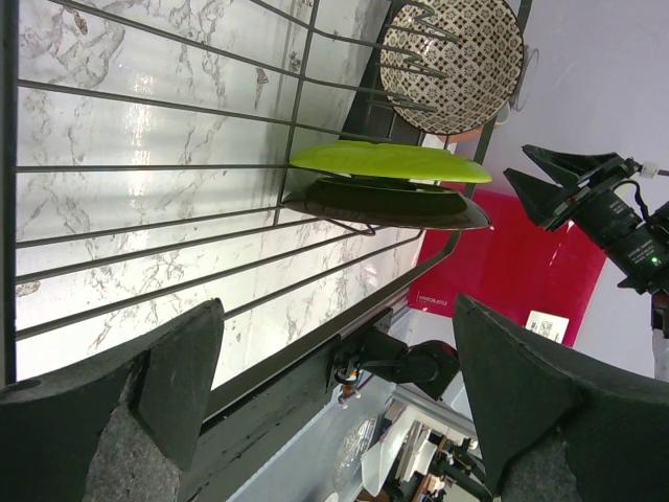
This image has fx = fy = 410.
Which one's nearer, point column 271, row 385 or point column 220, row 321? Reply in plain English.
Depth-wise, of point column 271, row 385 and point column 220, row 321, the nearer is point column 220, row 321.

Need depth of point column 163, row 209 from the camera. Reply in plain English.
Seen from the camera, point column 163, row 209 lies at a depth of 24.0 centimetres.

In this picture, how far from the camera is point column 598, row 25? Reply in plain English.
The camera is separated from point column 598, row 25 by 65.7 centimetres.

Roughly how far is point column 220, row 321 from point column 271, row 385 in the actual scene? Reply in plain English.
The actual distance between point column 220, row 321 and point column 271, row 385 is close to 30.9 centimetres.

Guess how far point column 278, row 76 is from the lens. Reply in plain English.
The depth of point column 278, row 76 is 28.6 centimetres.

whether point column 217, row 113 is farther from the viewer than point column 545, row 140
No

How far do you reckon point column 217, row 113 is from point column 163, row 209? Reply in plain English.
As the crow flies, point column 217, row 113 to point column 163, row 209 is 6.6 centimetres.

